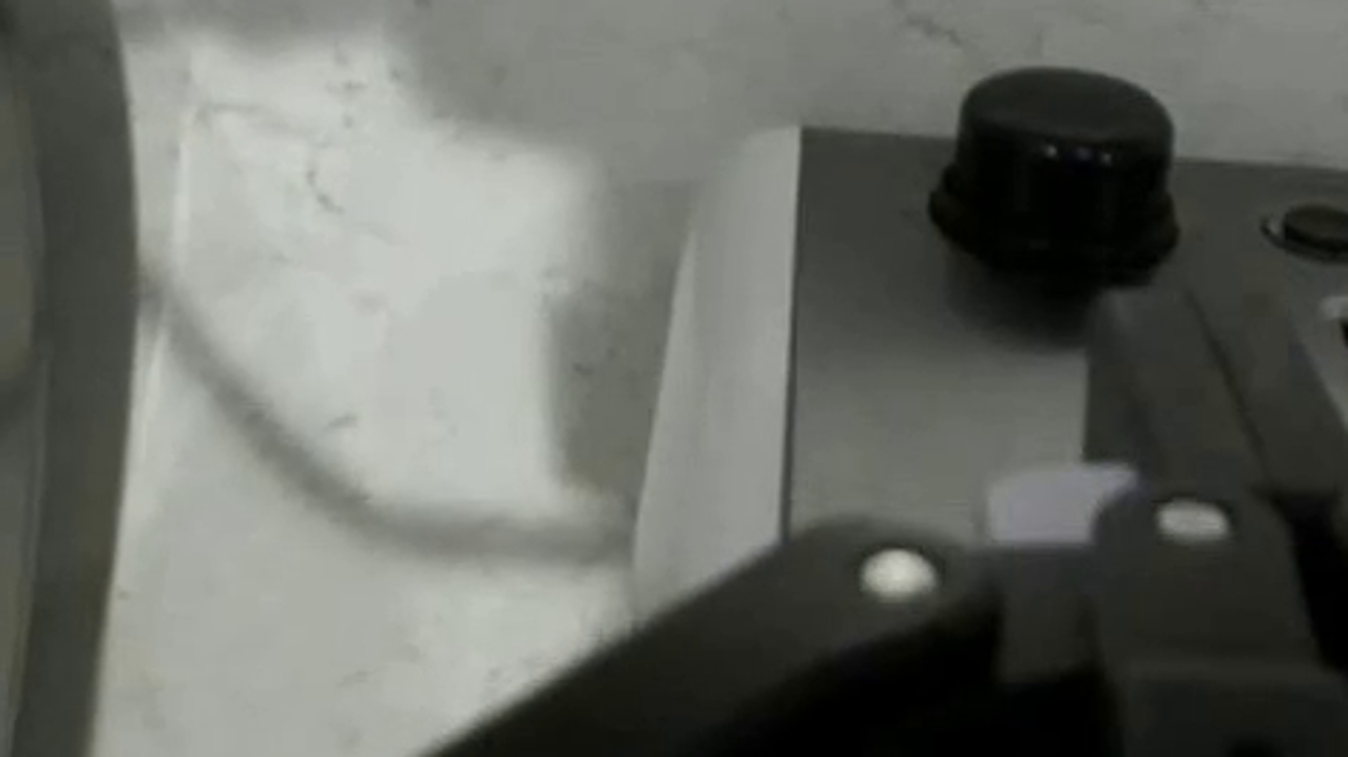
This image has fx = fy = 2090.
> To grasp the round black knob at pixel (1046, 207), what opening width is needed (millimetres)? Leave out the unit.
26
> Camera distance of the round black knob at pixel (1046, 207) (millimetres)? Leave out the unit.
242
